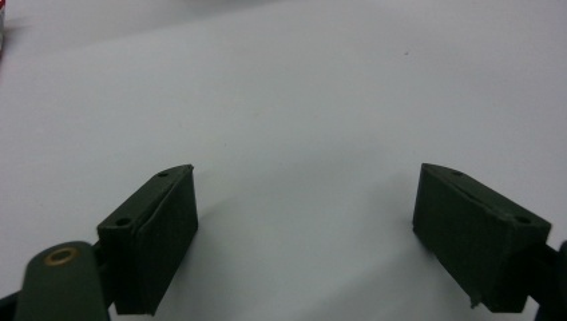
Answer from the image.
viewer distance to the surface at <309, 250> ... 9.7 cm
estimated depth of the surface at <552, 115> ... 14.2 cm
the surface at <222, 294> observed depth ... 8.8 cm
real distance the surface at <222, 294> to the surface at <151, 83> ... 11.7 cm
distance from the surface at <309, 250> to the surface at <404, 16> ... 18.8 cm
the surface at <416, 99> depth value ... 14.8 cm
foreground pick, the surface at <233, 225> vs the surface at <151, 83> ... the surface at <233, 225>
the surface at <416, 99>–the surface at <552, 115> distance ... 6.6 cm
